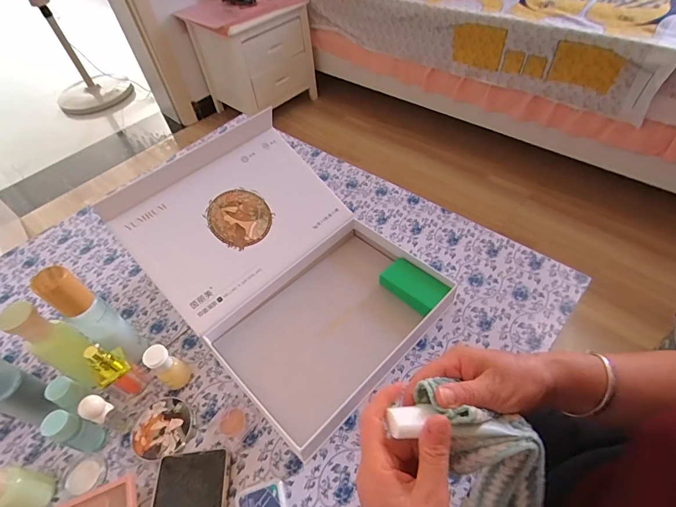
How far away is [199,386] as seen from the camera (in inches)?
19.02

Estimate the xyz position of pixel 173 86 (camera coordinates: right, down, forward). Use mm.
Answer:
(-865, -875, 1966)

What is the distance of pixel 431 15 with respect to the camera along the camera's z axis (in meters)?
1.527

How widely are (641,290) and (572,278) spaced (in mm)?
1017

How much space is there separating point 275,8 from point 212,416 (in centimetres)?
195.9

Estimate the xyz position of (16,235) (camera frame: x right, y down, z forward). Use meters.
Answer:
(-1.228, -0.070, 1.432)

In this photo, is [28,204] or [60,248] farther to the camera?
[28,204]

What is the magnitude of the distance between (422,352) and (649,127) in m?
1.302

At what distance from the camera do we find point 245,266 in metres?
0.525

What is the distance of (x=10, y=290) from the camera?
62.2 cm

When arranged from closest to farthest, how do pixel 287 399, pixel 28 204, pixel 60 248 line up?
pixel 287 399
pixel 60 248
pixel 28 204

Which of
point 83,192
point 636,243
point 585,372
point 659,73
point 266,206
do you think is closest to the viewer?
point 585,372

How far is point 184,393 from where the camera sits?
478 mm

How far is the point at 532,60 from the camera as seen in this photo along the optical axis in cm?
135.3

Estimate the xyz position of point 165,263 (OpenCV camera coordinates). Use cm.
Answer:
(-23.1, 1.3, 50.2)

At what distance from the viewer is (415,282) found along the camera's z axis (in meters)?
0.526

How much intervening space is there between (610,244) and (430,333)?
4.039 feet

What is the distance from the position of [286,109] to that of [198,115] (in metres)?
0.506

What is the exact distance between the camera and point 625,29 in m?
1.259

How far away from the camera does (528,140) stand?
1.542 m

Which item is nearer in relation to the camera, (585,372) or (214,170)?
(585,372)

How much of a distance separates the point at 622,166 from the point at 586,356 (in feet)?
4.684

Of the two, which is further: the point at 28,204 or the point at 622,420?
the point at 28,204
